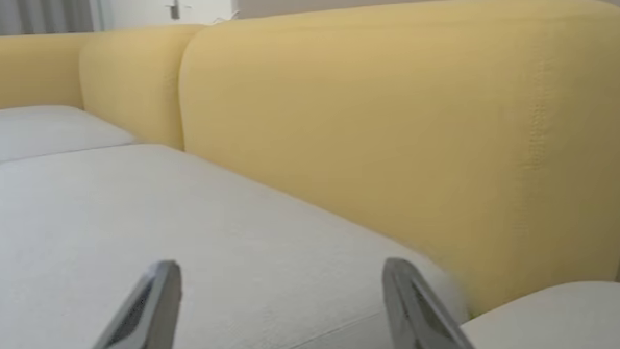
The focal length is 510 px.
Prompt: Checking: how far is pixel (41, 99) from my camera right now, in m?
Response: ~2.382 metres

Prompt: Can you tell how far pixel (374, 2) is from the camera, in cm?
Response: ~126.4 centimetres

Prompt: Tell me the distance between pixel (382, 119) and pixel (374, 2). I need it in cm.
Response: ~54.7 centimetres

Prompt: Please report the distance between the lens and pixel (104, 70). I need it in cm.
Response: ~206.2 centimetres

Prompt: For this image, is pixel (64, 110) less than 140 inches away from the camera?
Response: yes

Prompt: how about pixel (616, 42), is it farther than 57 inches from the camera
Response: no

